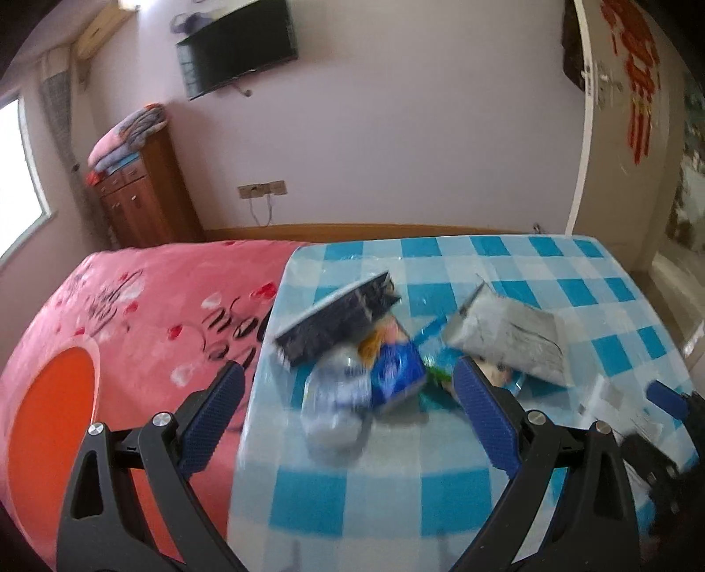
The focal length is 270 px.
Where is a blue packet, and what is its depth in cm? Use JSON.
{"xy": [397, 374], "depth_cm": 20.1}
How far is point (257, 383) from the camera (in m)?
0.24
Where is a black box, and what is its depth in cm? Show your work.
Position in the image: (335, 317)
Edge pixels: (326, 296), (350, 343)
Size in pixels = sqrt((350 - 326)**2 + (343 - 296)**2) = 53 px
Real size ~ 4.8 cm
Distance from the camera = focal length * real size / size in pixels = 270 * 4.8 / 53 = 24.5 cm
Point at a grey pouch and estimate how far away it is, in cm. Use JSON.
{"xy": [507, 335], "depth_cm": 19.8}
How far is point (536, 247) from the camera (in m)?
0.35
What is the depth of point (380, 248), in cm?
38.6
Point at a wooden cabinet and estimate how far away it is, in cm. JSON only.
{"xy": [141, 198], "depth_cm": 136.2}
